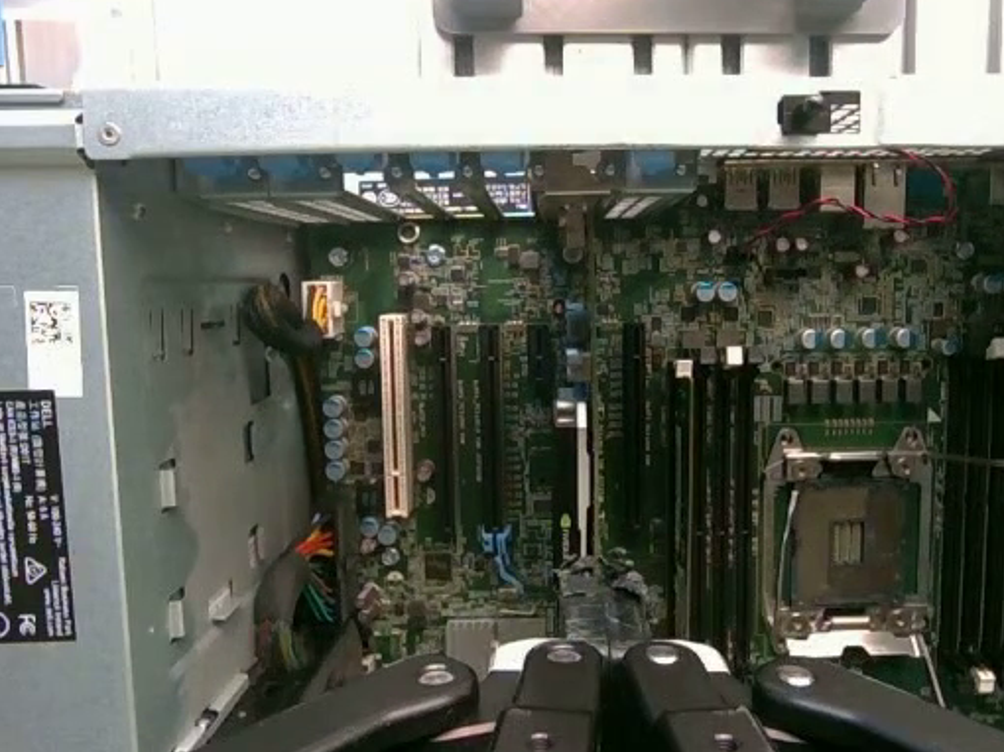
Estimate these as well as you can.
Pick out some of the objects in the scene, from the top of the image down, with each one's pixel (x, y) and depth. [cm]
- black memory slot: [632, 333], 33.2 cm
- black memory slot: [445, 343], 33.0 cm
- black memory slot: [678, 404], 32.8 cm
- black memory slot: [981, 414], 34.0 cm
- black memory slot: [493, 514], 33.9 cm
- black memory slot: [697, 526], 34.0 cm
- black memory slot: [741, 528], 34.1 cm
- black memory slot: [719, 538], 34.1 cm
- black memory slot: [951, 560], 34.6 cm

